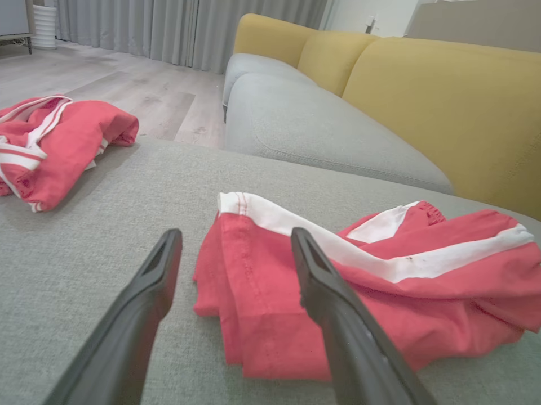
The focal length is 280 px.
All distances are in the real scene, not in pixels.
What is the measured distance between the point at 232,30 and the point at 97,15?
1.551m

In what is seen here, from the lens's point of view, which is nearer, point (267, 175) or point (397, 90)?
point (267, 175)

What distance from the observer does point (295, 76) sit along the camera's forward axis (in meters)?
1.739

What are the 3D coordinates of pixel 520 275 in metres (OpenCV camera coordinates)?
(0.188, 0.056, 0.221)

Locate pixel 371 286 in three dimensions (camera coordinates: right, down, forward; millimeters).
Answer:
(66, 56, 187)

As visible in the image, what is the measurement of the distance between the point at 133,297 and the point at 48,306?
13.5 centimetres

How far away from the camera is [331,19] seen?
9.975 ft

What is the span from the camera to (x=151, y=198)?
262 mm

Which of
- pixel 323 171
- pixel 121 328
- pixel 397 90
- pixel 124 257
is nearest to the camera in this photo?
pixel 121 328

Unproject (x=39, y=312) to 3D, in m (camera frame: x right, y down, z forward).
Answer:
(-0.140, 0.067, 0.146)

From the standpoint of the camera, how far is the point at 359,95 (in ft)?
4.773

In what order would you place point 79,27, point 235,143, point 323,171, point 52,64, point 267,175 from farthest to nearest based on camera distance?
point 79,27, point 52,64, point 235,143, point 323,171, point 267,175

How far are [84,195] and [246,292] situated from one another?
0.649ft

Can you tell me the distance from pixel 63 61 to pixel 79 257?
2867 millimetres

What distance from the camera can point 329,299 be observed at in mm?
77

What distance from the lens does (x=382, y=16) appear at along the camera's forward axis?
2.032 m

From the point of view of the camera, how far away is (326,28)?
3.154 m

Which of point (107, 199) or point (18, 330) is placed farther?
point (107, 199)

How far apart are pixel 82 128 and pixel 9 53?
2.842 meters

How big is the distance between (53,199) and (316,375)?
228 millimetres

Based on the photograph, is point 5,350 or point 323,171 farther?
point 323,171

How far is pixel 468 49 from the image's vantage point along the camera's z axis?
93.2 centimetres

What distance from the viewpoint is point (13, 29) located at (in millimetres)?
1856
